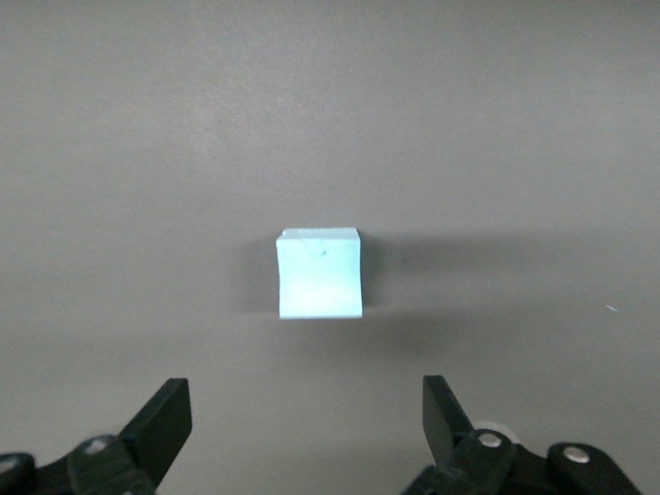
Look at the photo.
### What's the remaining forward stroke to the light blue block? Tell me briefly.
0.127 m ahead.

